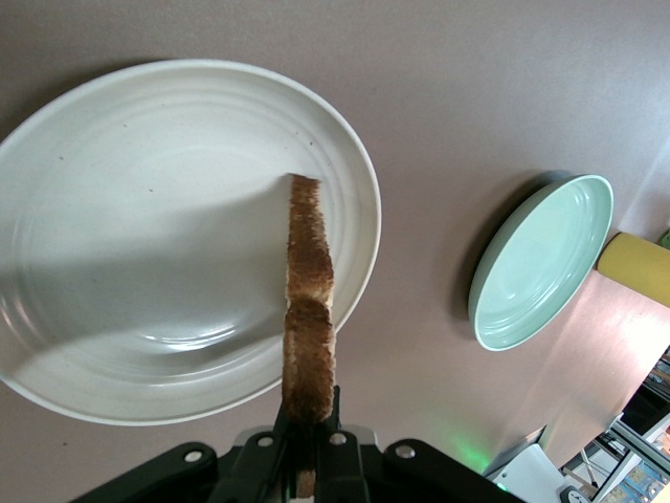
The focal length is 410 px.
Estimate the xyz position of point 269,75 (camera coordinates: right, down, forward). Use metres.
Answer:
(-0.030, -0.080, 0.179)

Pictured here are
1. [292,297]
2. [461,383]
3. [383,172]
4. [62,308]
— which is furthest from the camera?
[461,383]

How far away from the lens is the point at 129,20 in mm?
159

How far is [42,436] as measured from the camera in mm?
226

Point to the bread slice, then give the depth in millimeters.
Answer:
[310, 314], 126 millimeters

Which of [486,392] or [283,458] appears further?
[486,392]

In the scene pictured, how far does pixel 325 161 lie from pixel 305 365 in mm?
136

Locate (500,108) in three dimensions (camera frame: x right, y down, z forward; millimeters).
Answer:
(120, -109, 298)

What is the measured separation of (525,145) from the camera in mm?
334

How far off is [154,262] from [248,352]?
0.310ft

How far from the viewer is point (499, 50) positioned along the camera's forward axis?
27.0 centimetres

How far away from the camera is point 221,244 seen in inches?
8.31

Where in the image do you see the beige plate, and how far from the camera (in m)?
(104, 157), 0.168 m

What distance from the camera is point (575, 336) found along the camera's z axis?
2.134ft

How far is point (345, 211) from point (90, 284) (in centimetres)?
14.2

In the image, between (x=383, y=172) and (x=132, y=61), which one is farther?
(x=383, y=172)

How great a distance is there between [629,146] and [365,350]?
0.364 m

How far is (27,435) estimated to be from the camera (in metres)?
0.221

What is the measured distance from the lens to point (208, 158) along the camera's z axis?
0.634ft
